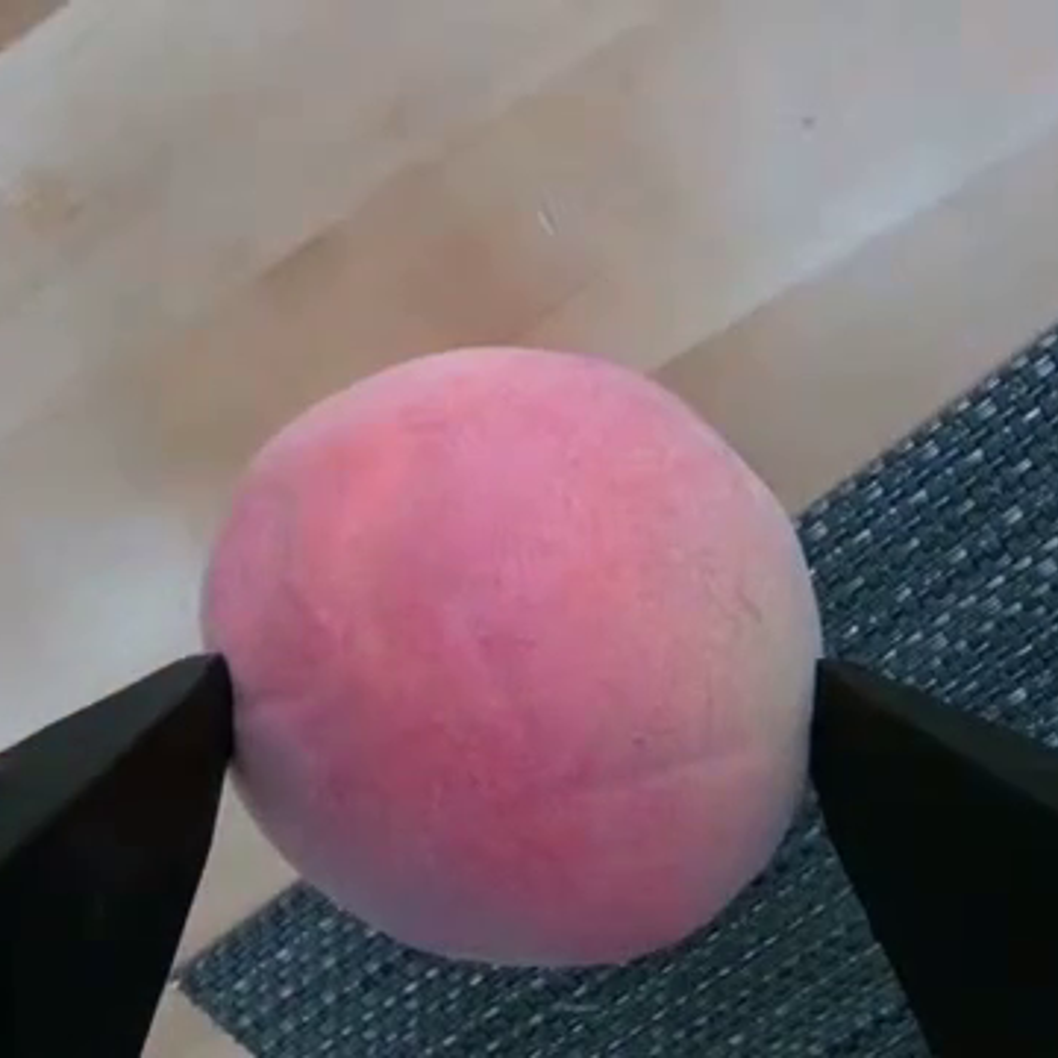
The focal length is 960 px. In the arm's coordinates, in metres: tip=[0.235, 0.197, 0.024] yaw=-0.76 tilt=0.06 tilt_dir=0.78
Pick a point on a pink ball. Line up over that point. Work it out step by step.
Pink ball: pixel (512, 653)
Where the gripper would land: (537, 702)
Offset right in the image ≈ -0.004 m
Offset up in the image ≈ 0.011 m
Image right, in the arm's axes = (cos(yaw), sin(yaw)) = (cos(-0.76), sin(-0.76)) = (0.725, -0.689)
Image up, in the arm's axes = (-sin(yaw), cos(yaw)) = (0.689, 0.725)
Move = offset right × image right + offset up × image up = -0.004 × (0.725, -0.689) + 0.011 × (0.689, 0.725) = (0.005, 0.011) m
Target = tip + move = (0.235, 0.197) + (0.005, 0.011) = (0.240, 0.208) m
Distance to move = √(0.005² + 0.011²) = 0.012 m
Lined up to begin with (within 0.02 m)? 0.012 < 0.02, so yes
